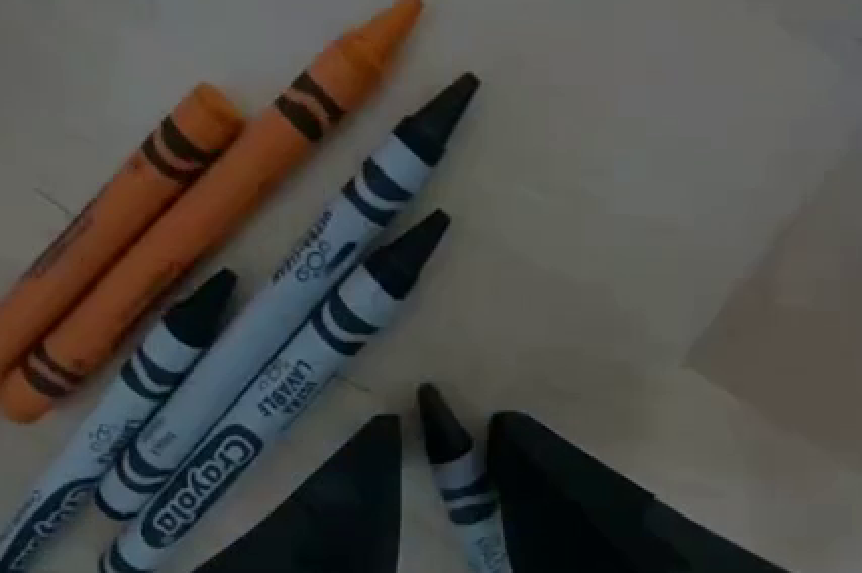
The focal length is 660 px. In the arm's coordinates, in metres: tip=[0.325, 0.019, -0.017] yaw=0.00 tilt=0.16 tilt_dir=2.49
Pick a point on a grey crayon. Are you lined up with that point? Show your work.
Grey crayon: pixel (350, 317)
Going straight down, the gripper lands at: (457, 433)
Offset right in the picture ≈ -0.014 m
Offset up in the picture ≈ 0.024 m
Picture right, in the arm's axes = (cos(yaw), sin(yaw)) = (cos(0.00), sin(0.00)) = (1.000, 0.000)
Picture up, in the arm's axes = (-sin(yaw), cos(yaw)) = (0.000, 1.000)
Move = offset right × picture right + offset up × picture up = -0.014 × (1.000, 0.000) + 0.024 × (0.000, 1.000) = (-0.014, 0.024) m
Target = tip + move = (0.325, 0.019) + (-0.014, 0.024) = (0.311, 0.043) m
Length of the move = √((-0.014)² + 0.024²) = 0.028 m
Lined up (within 0.02 m)? 0.028 ≥ 0.02, so no
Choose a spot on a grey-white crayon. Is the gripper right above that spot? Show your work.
Grey-white crayon: pixel (376, 194)
Going straight down, the gripper lands at: (457, 433)
Offset right in the picture ≈ -0.011 m
Offset up in the picture ≈ 0.040 m
Picture right, in the arm's axes = (cos(yaw), sin(yaw)) = (cos(0.00), sin(0.00)) = (1.000, 0.000)
Picture up, in the arm's axes = (-sin(yaw), cos(yaw)) = (0.000, 1.000)
Move = offset right × picture right + offset up × picture up = -0.011 × (1.000, 0.000) + 0.040 × (0.000, 1.000) = (-0.011, 0.040) m
Target = tip + move = (0.325, 0.019) + (-0.011, 0.040) = (0.314, 0.059) m
Length of the move = √((-0.011)² + 0.040²) = 0.041 m
Lined up (within 0.02 m)? 0.041 ≥ 0.02, so no
